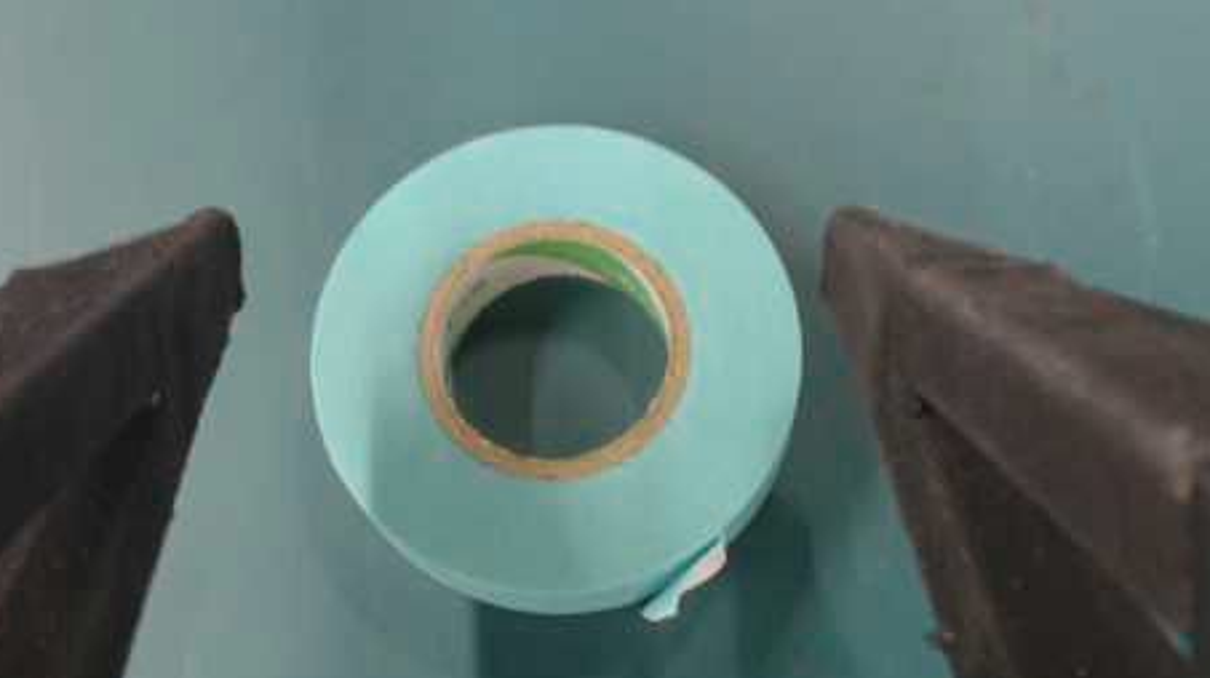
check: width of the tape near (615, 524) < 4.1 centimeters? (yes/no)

No.

